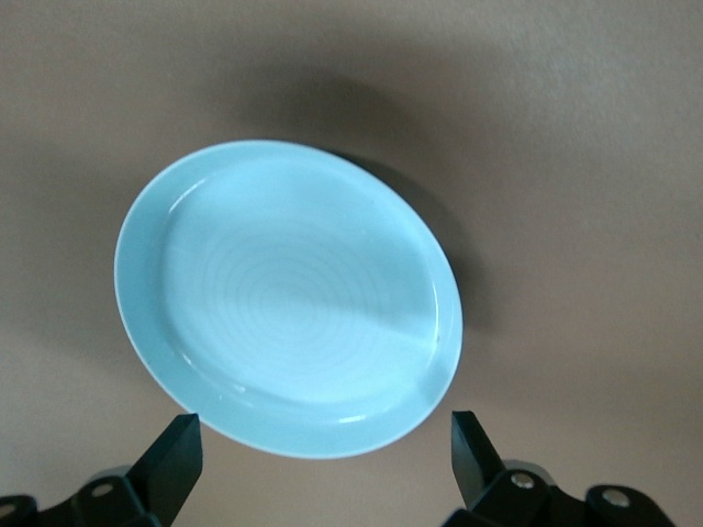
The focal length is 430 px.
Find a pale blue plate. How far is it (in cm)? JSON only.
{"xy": [288, 296], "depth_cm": 23.0}
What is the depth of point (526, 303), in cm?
20.7
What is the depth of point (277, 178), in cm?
20.3
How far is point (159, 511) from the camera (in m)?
0.12
